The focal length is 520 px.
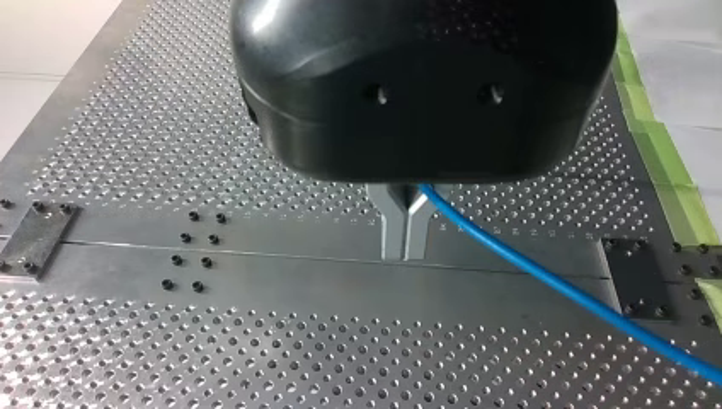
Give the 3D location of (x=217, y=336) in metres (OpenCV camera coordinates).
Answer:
(-0.139, 0.108, 0.482)

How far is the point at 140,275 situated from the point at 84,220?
107mm

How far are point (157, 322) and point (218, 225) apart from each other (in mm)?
126

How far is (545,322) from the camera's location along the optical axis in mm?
499

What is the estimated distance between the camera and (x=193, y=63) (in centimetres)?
76.8

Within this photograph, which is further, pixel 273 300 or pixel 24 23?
pixel 24 23

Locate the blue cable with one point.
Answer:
(545, 276)

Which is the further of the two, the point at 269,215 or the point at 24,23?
the point at 24,23

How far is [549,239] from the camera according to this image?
0.567 m

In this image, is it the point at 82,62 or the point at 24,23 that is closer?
the point at 82,62

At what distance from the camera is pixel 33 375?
1.486ft

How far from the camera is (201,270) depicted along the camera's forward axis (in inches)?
20.88

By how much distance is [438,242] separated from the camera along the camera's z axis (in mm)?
560

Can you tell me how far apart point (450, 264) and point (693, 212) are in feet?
0.983

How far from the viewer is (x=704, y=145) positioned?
676 millimetres

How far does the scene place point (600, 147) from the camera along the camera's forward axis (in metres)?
0.667

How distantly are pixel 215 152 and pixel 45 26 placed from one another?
446mm

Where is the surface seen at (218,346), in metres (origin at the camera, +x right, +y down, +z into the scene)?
(-0.136, 0.116, 0.475)
